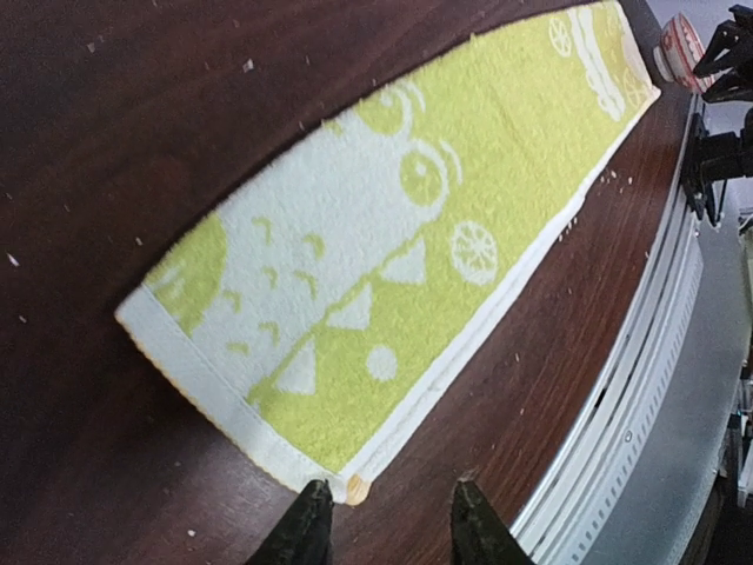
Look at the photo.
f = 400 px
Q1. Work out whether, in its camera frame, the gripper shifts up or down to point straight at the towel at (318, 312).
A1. Up, as the camera sees it.

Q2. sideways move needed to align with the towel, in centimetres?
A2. It's 3 cm left.

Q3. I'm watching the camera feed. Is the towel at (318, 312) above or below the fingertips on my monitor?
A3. In the image, the towel at (318, 312) is above the fingertips.

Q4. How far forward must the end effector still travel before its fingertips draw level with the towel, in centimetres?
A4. That'd be 7 cm.

